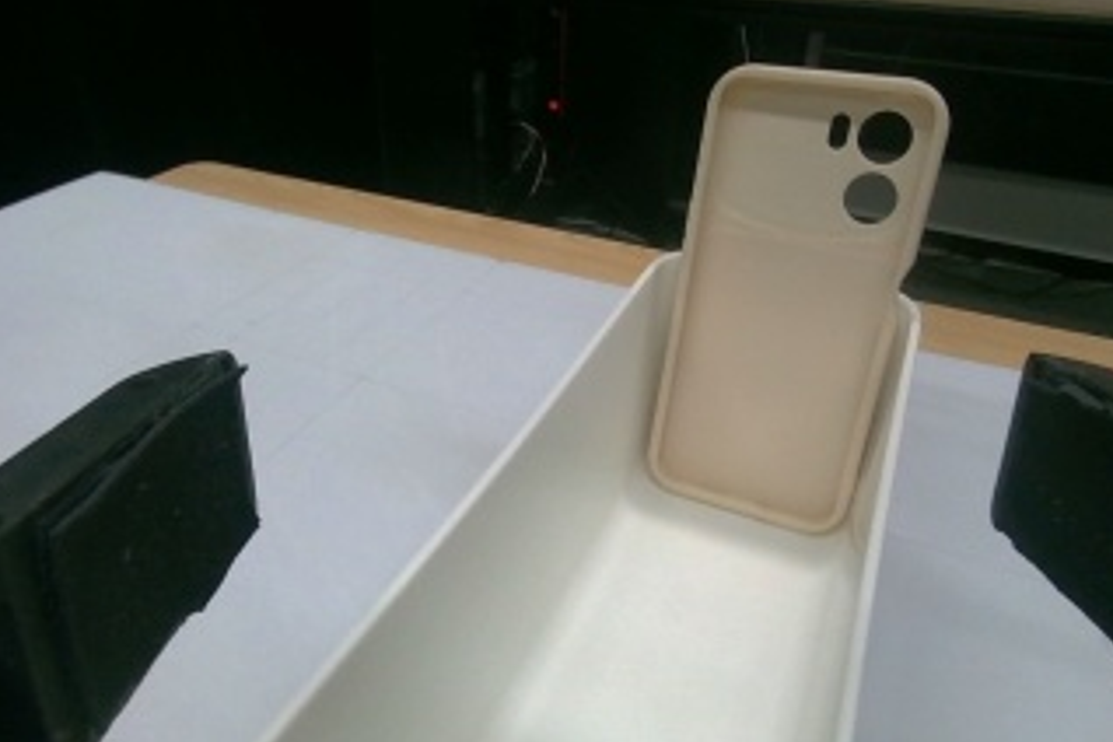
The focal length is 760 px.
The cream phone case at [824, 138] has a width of 79 mm.
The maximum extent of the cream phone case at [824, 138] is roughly 170 mm.
